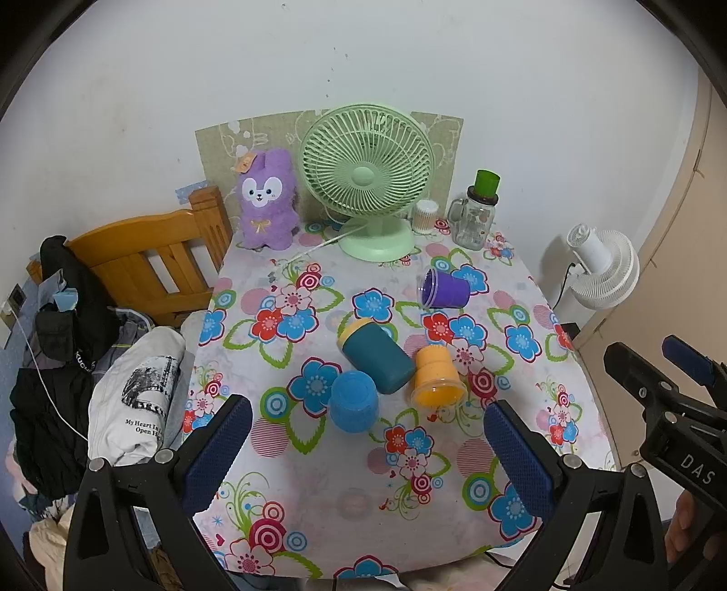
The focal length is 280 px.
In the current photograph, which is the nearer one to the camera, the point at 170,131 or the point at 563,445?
the point at 563,445

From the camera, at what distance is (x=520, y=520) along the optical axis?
270 millimetres

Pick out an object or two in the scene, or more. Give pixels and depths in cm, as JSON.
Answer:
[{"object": "light blue cup", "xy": [353, 407], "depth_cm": 31.0}, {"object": "teal cup", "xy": [376, 355], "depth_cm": 38.6}, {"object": "purple cup", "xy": [445, 291], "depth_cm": 46.1}, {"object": "green fan", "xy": [368, 177], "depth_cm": 38.8}, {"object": "worktop", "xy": [317, 490], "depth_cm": 31.0}, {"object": "purple plush rabbit", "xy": [268, 204], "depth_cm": 52.3}]

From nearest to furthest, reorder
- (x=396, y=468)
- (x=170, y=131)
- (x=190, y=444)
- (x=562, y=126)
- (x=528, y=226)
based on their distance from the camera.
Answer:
(x=190, y=444)
(x=396, y=468)
(x=170, y=131)
(x=562, y=126)
(x=528, y=226)

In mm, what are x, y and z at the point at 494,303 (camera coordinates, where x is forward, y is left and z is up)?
(521, -259, 27)

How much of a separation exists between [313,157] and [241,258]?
0.305m

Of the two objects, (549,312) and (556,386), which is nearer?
(556,386)

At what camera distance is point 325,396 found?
15.61 inches

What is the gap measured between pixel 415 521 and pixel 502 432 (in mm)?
295

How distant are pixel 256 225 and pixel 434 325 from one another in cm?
42.0

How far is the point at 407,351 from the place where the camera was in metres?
0.447

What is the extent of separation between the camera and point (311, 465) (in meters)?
0.331

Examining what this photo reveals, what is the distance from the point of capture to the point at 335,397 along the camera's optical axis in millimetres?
315

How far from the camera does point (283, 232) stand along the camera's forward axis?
571 mm

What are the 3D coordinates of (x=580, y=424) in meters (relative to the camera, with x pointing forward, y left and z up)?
(0.355, -0.378, -0.189)

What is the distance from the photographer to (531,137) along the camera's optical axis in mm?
515

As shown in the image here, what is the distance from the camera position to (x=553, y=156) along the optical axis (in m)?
0.553

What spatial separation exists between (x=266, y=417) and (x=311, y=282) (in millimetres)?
276
